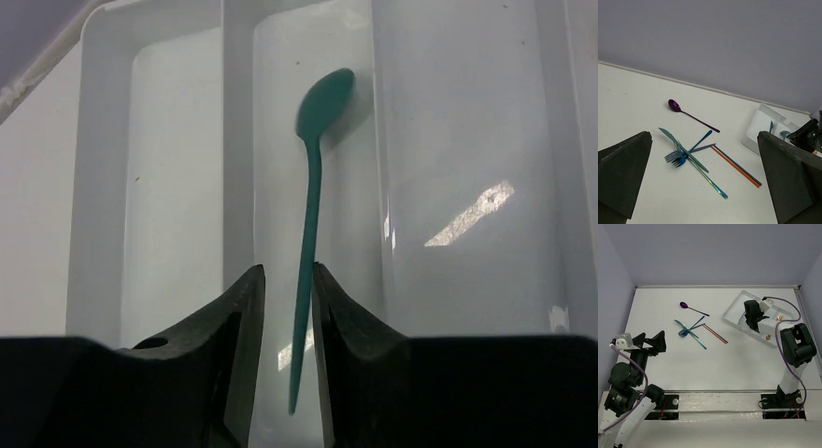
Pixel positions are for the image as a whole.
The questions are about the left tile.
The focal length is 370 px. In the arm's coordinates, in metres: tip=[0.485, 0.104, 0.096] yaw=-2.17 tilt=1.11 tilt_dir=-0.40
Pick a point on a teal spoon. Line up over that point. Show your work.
Teal spoon: at (310, 186)
Spot straight below the gripper: (331, 280)
Offset right in the image ≈ -0.006 m
Offset up in the image ≈ 0.051 m
Image right, in the arm's axes = (cos(yaw), sin(yaw)) = (cos(-2.17), sin(-2.17)) = (-0.564, -0.826)
Image up, in the arm's axes = (-sin(yaw), cos(yaw)) = (0.826, -0.564)
Move = offset right * image right + offset up * image up = -0.006 * (-0.564, -0.826) + 0.051 * (0.826, -0.564) = (0.046, -0.024) m
New position = tip + move = (0.485, 0.104) + (0.046, -0.024) = (0.531, 0.080) m
Distance to move = sqrt(0.046^2 + (-0.024)^2) = 0.052 m
Lined up to begin with (within 0.02 m)? 0.052 >= 0.02, so no
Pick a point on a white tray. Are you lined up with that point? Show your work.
White tray: at (238, 140)
Spot straight below the gripper: (331, 280)
Offset right in the image ≈ -0.046 m
Offset up in the image ≈ 0.080 m
Image right, in the arm's axes = (cos(yaw), sin(yaw)) = (cos(-2.17), sin(-2.17)) = (-0.564, -0.826)
Image up, in the arm's axes = (-sin(yaw), cos(yaw)) = (0.826, -0.564)
Move = offset right * image right + offset up * image up = -0.046 * (-0.564, -0.826) + 0.080 * (0.826, -0.564) = (0.092, -0.007) m
New position = tip + move = (0.485, 0.104) + (0.092, -0.007) = (0.577, 0.097) m
Distance to move = sqrt(0.092^2 + (-0.007)^2) = 0.092 m
Lined up (within 0.02 m)? 0.092 >= 0.02, so no
